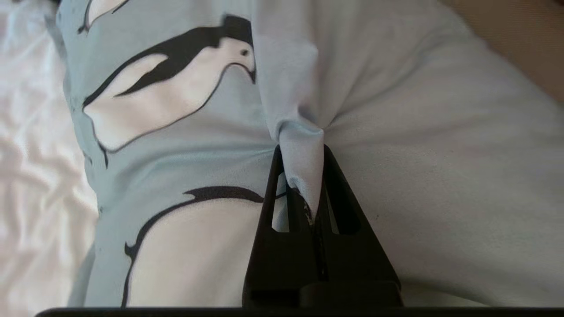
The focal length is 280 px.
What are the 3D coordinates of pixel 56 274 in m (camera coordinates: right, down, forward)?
(-0.208, 0.105, 0.260)

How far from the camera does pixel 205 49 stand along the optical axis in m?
0.183

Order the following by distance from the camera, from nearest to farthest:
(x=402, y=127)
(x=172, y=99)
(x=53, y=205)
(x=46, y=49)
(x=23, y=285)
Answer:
(x=402, y=127) → (x=172, y=99) → (x=23, y=285) → (x=53, y=205) → (x=46, y=49)

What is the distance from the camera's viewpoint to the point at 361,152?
150 mm

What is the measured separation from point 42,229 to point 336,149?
1.009 feet

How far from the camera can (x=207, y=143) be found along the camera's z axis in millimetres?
159

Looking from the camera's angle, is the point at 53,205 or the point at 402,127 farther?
the point at 53,205

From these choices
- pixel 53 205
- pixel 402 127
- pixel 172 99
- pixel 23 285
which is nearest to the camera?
pixel 402 127

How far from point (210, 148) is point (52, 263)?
0.230 meters

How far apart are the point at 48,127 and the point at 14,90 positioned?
9.5cm

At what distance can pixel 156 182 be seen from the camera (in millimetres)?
161

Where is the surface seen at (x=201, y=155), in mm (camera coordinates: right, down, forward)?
(-45, -3, 160)

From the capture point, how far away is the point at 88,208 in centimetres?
29.1

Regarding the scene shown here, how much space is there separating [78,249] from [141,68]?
0.192 metres

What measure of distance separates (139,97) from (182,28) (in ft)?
0.182

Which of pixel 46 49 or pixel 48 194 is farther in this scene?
pixel 46 49

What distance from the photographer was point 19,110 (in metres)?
0.360

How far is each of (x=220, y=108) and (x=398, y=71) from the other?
0.104m

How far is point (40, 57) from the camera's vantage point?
404 millimetres

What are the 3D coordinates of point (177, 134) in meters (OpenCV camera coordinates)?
(-0.062, -0.015, 0.168)

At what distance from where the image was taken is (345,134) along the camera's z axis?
155 millimetres

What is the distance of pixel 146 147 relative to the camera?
0.561 ft

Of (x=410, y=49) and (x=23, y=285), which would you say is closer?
(x=410, y=49)
